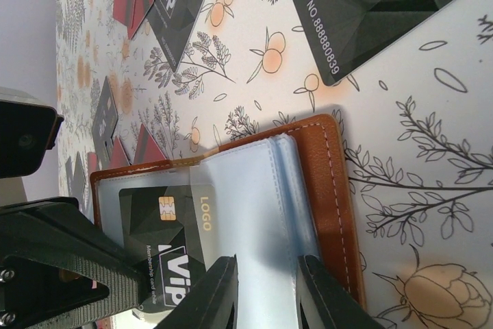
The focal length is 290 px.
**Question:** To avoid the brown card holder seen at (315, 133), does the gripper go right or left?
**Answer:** Left

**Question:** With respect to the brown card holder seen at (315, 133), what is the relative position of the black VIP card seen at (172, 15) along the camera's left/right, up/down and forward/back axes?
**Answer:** Left by 2.8 inches, then up by 3.0 inches, then forward by 3.0 inches

